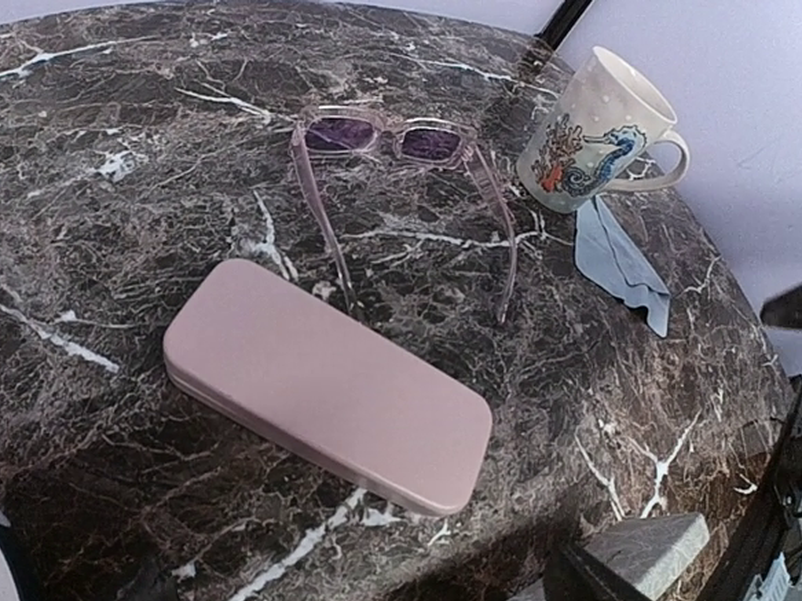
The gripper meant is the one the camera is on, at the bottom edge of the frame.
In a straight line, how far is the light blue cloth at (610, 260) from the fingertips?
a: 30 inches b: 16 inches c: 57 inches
b: 16 inches

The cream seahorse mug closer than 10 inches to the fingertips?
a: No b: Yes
a: No

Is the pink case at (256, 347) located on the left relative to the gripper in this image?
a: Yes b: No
a: Yes

